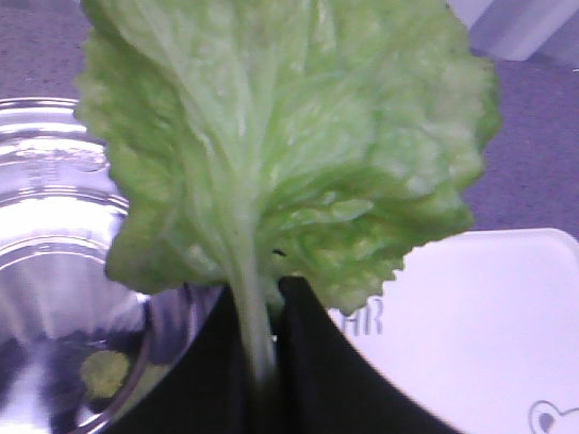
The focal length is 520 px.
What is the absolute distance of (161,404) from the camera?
0.072 metres

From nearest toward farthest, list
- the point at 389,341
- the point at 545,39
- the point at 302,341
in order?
the point at 302,341 → the point at 389,341 → the point at 545,39

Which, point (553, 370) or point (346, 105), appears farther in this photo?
point (553, 370)

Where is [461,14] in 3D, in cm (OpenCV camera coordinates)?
(18.5, -21.9, 57.2)

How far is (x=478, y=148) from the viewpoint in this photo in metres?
0.112

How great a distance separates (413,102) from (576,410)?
1.532 ft

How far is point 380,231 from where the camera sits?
0.396ft

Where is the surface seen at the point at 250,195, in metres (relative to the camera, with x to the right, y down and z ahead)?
(-0.008, -0.004, 0.103)

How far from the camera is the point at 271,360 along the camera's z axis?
0.314 feet

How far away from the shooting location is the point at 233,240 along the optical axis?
0.103 m

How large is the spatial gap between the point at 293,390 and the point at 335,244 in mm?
42

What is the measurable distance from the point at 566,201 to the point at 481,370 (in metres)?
0.234

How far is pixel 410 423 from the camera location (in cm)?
6.8

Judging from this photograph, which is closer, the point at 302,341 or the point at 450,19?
the point at 302,341

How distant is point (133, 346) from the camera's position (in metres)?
0.336

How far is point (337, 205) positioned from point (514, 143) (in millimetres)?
555

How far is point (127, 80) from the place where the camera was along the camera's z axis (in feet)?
0.355

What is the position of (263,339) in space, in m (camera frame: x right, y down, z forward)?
(-0.005, 0.022, 0.095)

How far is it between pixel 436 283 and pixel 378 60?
40.7 cm

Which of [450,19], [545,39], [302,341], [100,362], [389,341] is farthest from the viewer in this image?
[545,39]

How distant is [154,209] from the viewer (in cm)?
11.0

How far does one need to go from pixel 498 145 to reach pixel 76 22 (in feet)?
1.525

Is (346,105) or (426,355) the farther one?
(426,355)
